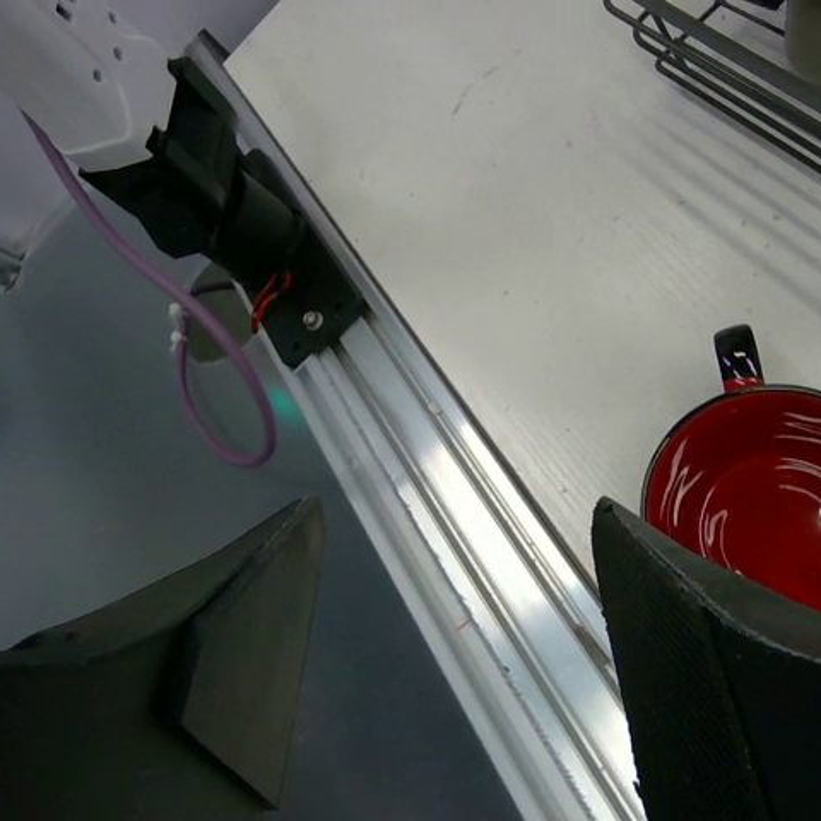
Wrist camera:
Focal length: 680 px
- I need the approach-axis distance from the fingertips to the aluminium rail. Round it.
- About 12 cm
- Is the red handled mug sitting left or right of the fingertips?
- Right
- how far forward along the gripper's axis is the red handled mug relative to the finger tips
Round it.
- About 7 cm
